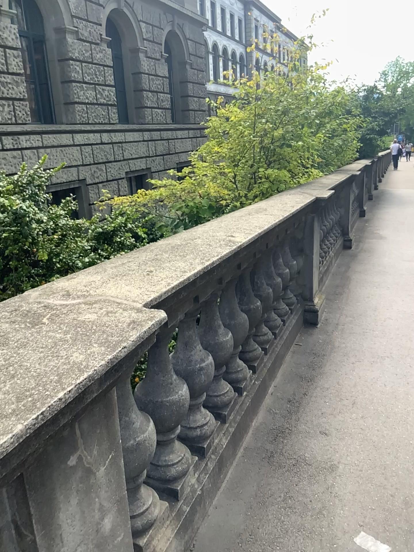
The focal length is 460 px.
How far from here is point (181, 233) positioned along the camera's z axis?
1892mm

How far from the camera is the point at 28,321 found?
3.03ft

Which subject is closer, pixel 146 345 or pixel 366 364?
pixel 146 345

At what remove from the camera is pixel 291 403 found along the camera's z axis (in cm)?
262

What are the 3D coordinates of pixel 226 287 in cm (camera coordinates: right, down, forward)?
(10, 8, 219)

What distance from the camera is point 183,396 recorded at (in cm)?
161

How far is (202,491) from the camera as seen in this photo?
5.87ft

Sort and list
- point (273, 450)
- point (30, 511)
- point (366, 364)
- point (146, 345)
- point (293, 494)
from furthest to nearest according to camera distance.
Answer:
point (366, 364) > point (273, 450) > point (293, 494) > point (146, 345) > point (30, 511)

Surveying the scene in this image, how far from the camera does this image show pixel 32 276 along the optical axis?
2.23 m

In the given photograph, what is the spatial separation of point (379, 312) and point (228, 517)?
275 cm

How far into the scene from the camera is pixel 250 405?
2359mm

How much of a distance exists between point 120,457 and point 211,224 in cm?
122

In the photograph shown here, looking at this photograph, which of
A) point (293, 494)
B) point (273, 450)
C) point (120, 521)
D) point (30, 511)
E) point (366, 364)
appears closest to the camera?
point (30, 511)

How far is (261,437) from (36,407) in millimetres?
1866

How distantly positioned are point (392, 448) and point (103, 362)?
1902mm

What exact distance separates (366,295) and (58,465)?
4126 mm

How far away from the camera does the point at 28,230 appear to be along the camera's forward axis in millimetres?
2186

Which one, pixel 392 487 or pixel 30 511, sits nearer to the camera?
pixel 30 511

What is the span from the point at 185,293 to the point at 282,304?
6.05 ft

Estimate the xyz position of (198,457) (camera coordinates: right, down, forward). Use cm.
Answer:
(-3, 74, 182)

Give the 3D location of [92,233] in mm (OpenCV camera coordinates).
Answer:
(-702, -229, 2854)

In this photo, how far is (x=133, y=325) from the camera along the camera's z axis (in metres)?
0.93

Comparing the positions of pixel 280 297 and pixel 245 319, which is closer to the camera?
pixel 245 319
